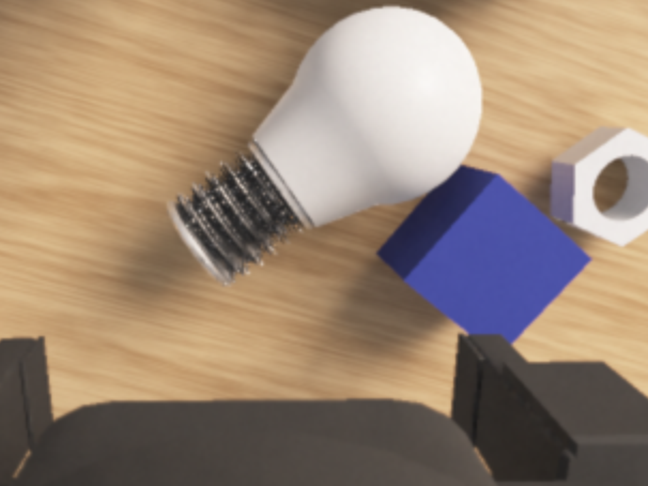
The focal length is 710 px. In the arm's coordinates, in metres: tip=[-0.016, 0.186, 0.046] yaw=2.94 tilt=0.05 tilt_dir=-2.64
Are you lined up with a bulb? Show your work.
Bulb: pixel (341, 138)
Going straight down, the gripper lands at: (244, 320)
Gap right in the image ≈ 0.020 m
Gap up in the image ≈ 0.052 m
Image right, in the arm's axes = (cos(yaw), sin(yaw)) = (cos(2.94), sin(2.94)) = (-0.980, 0.200)
Image up, in the arm's axes = (-sin(yaw), cos(yaw)) = (-0.200, -0.980)
Move = gap right · image right + gap up · image up = 0.020 · (-0.980, 0.200) + 0.052 · (-0.200, -0.980) = (-0.030, -0.047) m
Goal = tip + move = (-0.016, 0.186) + (-0.030, -0.047) = (-0.046, 0.139) m
Distance to move = √((-0.030)² + (-0.047)²) = 0.056 m
Lined up (within 0.02 m)? 0.056 ≥ 0.02, so no
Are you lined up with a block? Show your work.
Block: pixel (484, 253)
Going straight down, the gripper lands at: (244, 320)
Gap right in the image ≈ 0.055 m
Gap up in the image ≈ 0.025 m
Image right, in the arm's axes = (cos(yaw), sin(yaw)) = (cos(2.94), sin(2.94)) = (-0.980, 0.200)
Image up, in the arm's axes = (-sin(yaw), cos(yaw)) = (-0.200, -0.980)
Move = gap right · image right + gap up · image up = 0.055 · (-0.980, 0.200) + 0.025 · (-0.200, -0.980) = (-0.059, -0.013) m
Goal = tip + move = (-0.016, 0.186) + (-0.059, -0.013) = (-0.075, 0.173) m
Distance to move = √((-0.059)² + (-0.013)²) = 0.060 m
Lined up (within 0.02 m)? 0.060 ≥ 0.02, so no
